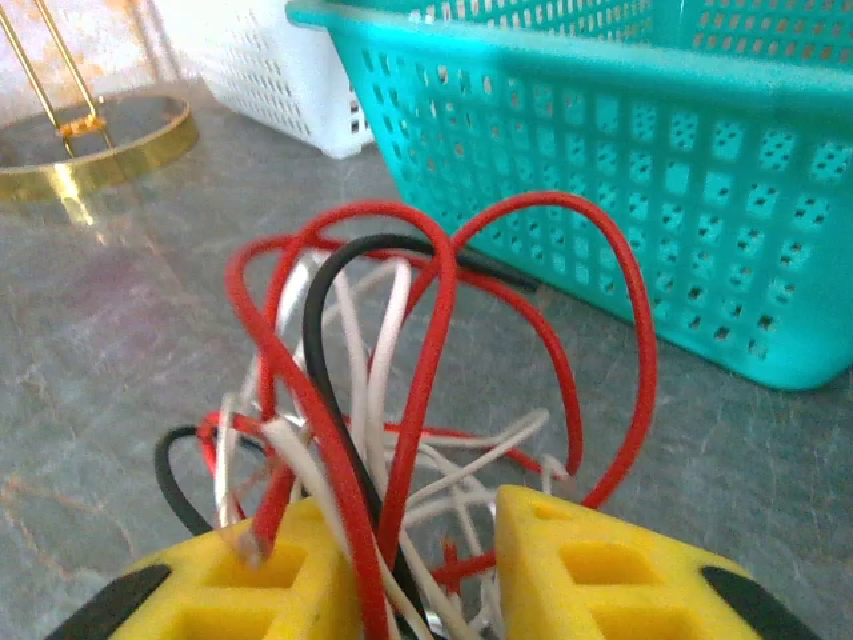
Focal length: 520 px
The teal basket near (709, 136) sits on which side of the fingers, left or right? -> Right.
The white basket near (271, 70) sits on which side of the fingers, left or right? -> Left.
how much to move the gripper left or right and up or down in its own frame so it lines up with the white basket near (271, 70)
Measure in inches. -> 3.8 in left / 2.7 in up.
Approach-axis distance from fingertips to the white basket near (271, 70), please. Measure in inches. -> 10.7 in.
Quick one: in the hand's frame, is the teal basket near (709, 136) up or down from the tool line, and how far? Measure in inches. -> 2.3 in up.
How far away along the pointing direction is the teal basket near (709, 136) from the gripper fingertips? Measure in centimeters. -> 5.5 cm.
